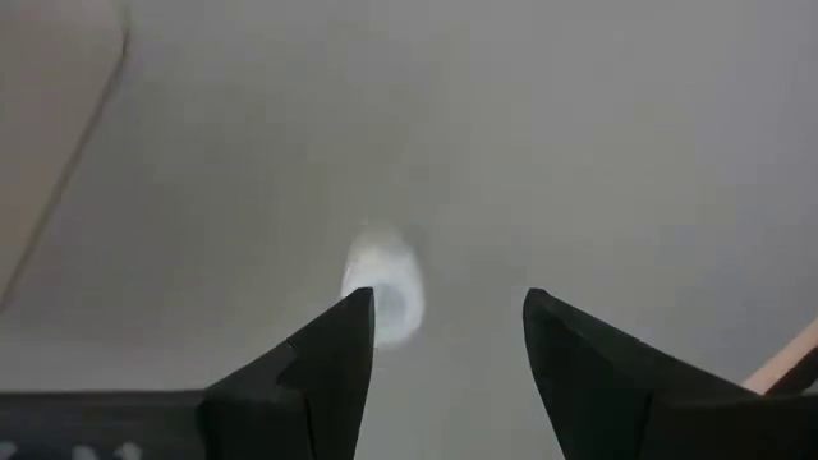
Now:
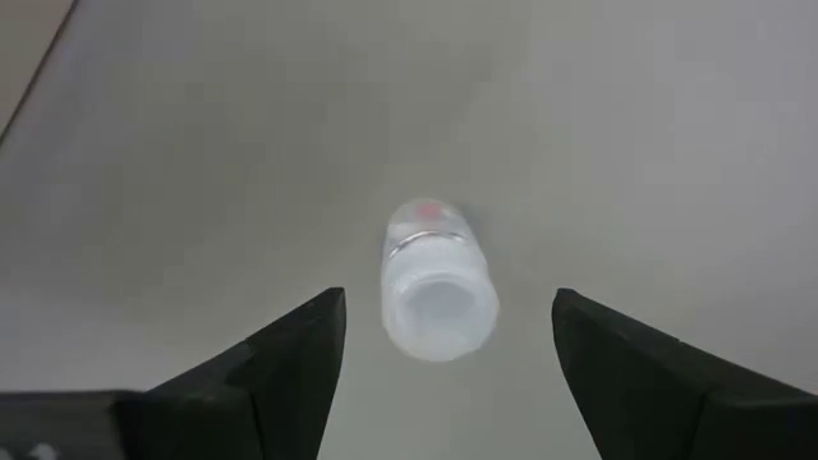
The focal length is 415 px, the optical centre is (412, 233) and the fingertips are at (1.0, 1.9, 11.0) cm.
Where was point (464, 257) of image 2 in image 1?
[410, 272]
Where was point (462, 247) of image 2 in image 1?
[409, 266]
